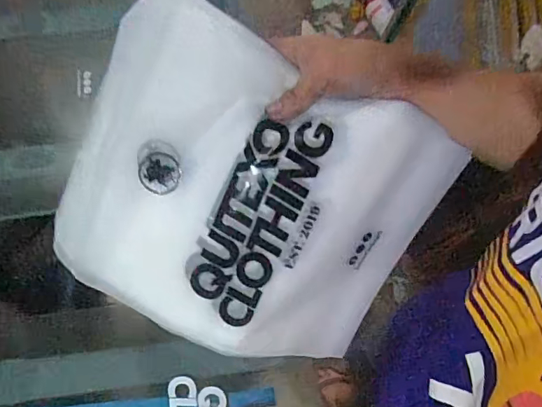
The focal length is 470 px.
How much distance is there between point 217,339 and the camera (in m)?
0.436

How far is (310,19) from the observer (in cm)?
194.0

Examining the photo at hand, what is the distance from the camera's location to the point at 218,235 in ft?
1.367

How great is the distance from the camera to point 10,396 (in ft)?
1.773

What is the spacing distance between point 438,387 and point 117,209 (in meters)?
0.333

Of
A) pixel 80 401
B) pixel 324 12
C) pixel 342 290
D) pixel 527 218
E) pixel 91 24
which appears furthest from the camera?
pixel 324 12

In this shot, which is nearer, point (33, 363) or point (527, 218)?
point (527, 218)

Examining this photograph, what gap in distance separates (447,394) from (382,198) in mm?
183

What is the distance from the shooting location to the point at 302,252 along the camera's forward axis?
42.1 centimetres

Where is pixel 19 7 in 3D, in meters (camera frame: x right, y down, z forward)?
(-0.374, -0.284, 0.757)

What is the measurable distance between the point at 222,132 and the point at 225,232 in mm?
87

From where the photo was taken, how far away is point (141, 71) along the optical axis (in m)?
0.416

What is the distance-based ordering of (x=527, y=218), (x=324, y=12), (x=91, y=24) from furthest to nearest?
1. (x=324, y=12)
2. (x=91, y=24)
3. (x=527, y=218)

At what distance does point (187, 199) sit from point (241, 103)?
98 millimetres

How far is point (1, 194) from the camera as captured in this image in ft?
2.166

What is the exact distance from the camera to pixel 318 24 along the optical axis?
193.2 cm

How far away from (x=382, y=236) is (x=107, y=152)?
0.267 m

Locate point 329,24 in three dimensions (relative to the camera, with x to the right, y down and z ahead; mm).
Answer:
(227, -666, 1936)

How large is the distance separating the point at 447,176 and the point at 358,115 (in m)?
0.115

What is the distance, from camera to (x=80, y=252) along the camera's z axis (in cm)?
44.7

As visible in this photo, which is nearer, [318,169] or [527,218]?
[527,218]

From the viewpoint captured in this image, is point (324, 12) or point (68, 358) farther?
point (324, 12)

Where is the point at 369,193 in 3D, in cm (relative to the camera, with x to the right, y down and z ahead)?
(8.8, -0.6, 42.5)
